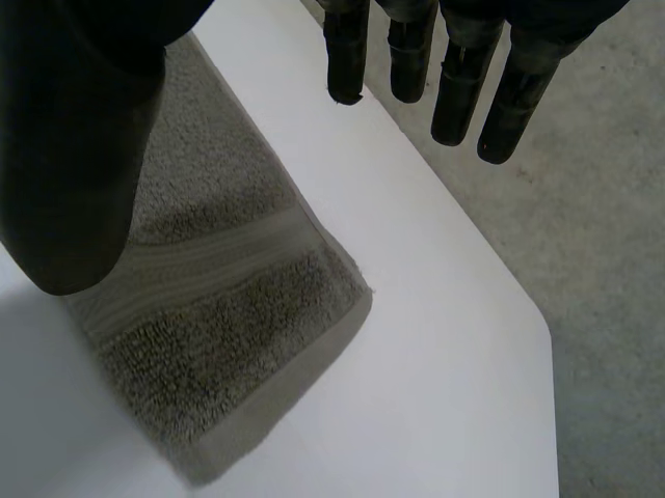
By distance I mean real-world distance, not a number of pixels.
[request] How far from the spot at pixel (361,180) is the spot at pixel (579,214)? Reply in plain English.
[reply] Straight line: 38.2 cm.
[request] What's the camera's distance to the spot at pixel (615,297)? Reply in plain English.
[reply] It's roughly 62.8 cm from the lens.
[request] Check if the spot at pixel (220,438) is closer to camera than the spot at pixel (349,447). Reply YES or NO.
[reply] YES
